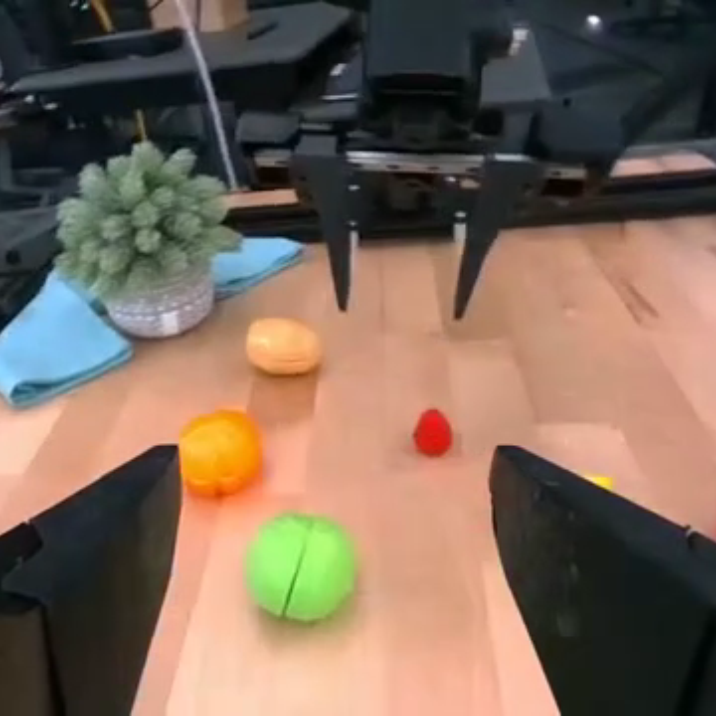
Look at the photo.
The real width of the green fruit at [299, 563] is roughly 5.1 centimeters.
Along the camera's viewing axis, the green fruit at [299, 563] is 28.3 centimeters out.
